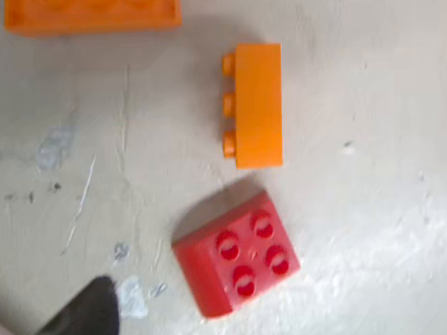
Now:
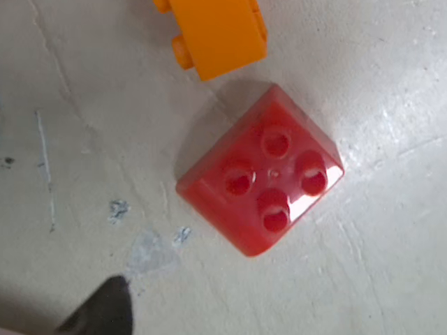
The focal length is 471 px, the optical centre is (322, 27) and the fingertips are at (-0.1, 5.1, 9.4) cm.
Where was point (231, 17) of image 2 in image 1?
[269, 132]
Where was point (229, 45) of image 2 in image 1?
[261, 149]
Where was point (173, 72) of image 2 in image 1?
[201, 159]
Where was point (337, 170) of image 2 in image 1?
[295, 267]
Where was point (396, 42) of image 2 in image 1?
[353, 187]
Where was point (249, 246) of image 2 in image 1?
[212, 309]
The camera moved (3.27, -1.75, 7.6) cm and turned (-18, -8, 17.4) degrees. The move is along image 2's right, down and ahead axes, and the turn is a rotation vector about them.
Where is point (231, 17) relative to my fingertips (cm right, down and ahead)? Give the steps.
In image 1: (269, 132)
Lens distortion: small
Without the rotation = (269, 132) rotated by (18, 8, -17.4) degrees = (346, -15)
Disparity in x = 346 - 231 = 115 px
Pixels from centre = 346 - 322 = 24 px
Depth = (focal length * move right - pixels from centre * move ahead) / disparity = (471 * 3.27 - 24 * 7.6) / 115 = (1540.17 - 182.4) / 115 = 1357.77 / 115 = 11.8 cm
Right of the camera = (x - centre x) * depth / focal length = (231 - 322) * 11.8 / 471 = -2.3 cm
Down from the camera = (y - centre y) * depth / focal length = (17 - 27) * 11.8 / 471 = -0.3 cm
Offset = (right, down, depth) - fingertips = (-2.3, -0.3, 11.8) - (-0.1, 5.1, 9.4) = (-2.2, -5.4, 2.4) cm
If I closed now, would that point be between the fingertips? no
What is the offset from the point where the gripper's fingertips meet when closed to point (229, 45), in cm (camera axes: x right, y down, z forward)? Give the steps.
In image 1: (261, 149)
Lens distortion: small
Without the rotation = (261, 149) rotated by (18, 8, -17.4) degrees = (343, 2)
Disparity in x = 343 - 229 = 114 px
Pixels from centre = 343 - 322 = 21 px
Depth = (focal length * move right - pixels from centre * move ahead) / disparity = (471 * 3.27 - 21 * 7.6) / 114 = (1540.17 - 159.6) / 114 = 1380.57 / 114 = 12.1 cm
Right of the camera = (x - centre x) * depth / focal length = (229 - 322) * 12.1 / 471 = -2.4 cm
Down from the camera = (y - centre y) * depth / focal length = (45 - 27) * 12.1 / 471 = 0.5 cm
Offset = (right, down, depth) - fingertips = (-2.4, 0.5, 12.1) - (-0.1, 5.1, 9.4) = (-2.3, -4.6, 2.7) cm
If I closed now, would that point be between the fingertips? no
